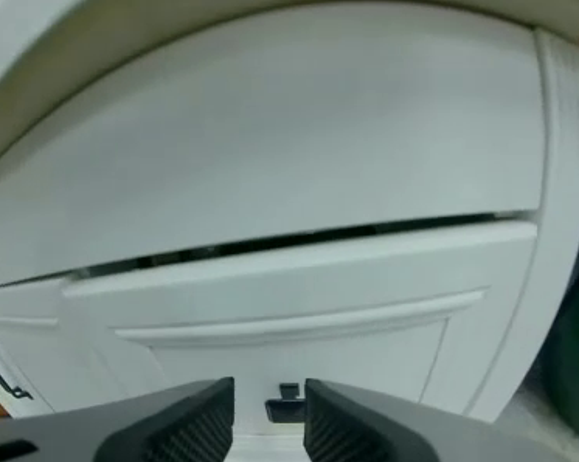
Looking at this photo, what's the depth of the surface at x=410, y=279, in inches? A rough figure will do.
Around 4 inches.
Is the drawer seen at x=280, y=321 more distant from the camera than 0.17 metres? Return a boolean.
false
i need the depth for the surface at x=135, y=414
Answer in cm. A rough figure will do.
It's roughly 5 centimetres from the lens.
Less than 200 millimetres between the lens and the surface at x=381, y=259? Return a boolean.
true
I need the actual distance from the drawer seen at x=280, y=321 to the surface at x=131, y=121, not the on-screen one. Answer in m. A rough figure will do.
The distance is about 0.12 metres.
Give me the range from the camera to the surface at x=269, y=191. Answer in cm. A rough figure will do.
It's about 10 centimetres away.
